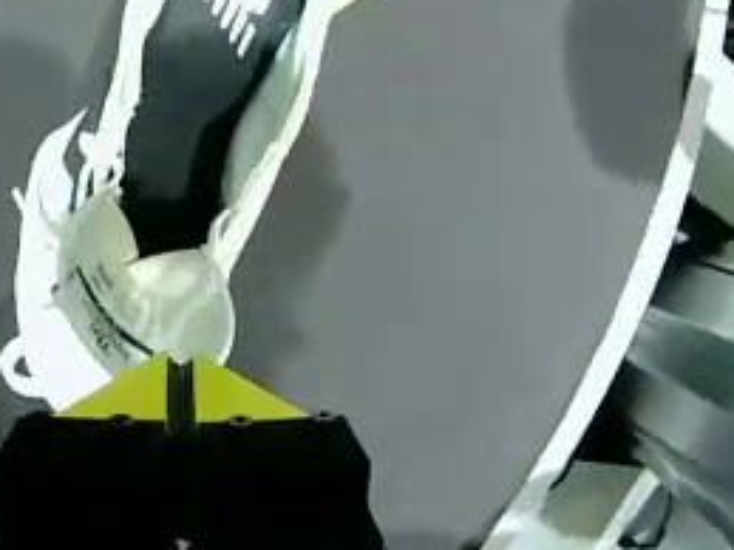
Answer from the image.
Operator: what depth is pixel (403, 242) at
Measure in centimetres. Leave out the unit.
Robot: 36.4
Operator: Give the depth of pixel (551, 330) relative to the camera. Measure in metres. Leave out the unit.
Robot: 0.433
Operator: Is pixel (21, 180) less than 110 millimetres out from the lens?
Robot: No.
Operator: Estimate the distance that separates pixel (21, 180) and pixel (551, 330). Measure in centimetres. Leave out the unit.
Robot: 36.6
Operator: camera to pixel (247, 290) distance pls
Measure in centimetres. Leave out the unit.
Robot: 33.7
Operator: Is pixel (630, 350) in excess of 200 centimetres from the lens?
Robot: No.
